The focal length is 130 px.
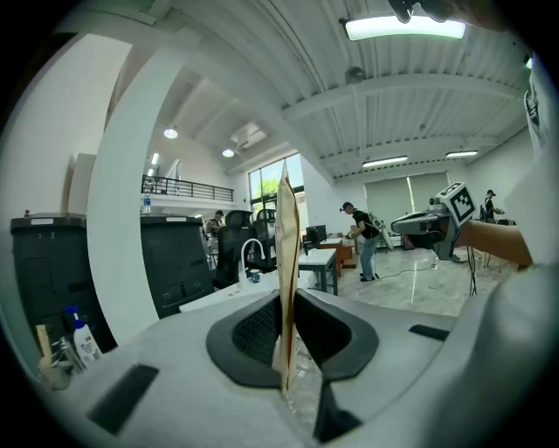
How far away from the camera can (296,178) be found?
567.5 centimetres

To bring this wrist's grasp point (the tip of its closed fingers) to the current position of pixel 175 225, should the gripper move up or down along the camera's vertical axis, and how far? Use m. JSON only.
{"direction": "up", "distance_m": 0.047}

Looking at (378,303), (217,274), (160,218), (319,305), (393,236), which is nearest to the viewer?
(319,305)

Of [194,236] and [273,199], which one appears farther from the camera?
[273,199]

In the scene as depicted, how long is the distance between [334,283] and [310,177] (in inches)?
173.37

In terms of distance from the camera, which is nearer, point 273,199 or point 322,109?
point 322,109

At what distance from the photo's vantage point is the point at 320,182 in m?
5.064

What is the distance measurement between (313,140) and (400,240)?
434.8 centimetres

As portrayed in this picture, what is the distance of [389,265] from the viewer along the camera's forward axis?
2.660 m

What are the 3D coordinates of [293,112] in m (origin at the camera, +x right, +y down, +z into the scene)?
(0.155, -1.584, 1.541)

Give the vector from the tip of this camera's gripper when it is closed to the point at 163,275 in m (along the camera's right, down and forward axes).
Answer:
(-0.718, 0.251, 0.491)

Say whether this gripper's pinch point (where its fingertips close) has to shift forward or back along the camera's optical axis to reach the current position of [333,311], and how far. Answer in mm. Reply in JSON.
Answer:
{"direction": "back", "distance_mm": 42}

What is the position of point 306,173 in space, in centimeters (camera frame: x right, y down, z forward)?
(97.1, -211.9, 528.9)

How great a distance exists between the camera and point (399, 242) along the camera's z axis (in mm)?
3730

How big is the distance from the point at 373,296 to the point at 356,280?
690 mm

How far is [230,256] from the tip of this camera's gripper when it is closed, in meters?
1.308

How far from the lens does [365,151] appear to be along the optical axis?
9.032 ft

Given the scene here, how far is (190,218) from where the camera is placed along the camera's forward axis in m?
0.771

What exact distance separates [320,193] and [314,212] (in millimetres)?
777

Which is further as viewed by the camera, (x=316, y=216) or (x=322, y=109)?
(x=316, y=216)

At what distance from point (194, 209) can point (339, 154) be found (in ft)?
21.499

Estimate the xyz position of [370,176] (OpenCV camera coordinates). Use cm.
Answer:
(326.5, -178.5, 423.6)

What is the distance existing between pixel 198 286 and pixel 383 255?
15.550 feet

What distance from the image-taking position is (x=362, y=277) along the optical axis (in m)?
2.332

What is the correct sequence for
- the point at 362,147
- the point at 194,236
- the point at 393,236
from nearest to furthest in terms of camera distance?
the point at 194,236
the point at 362,147
the point at 393,236

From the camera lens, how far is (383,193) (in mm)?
4177

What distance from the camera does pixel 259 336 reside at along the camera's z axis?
0.077 m
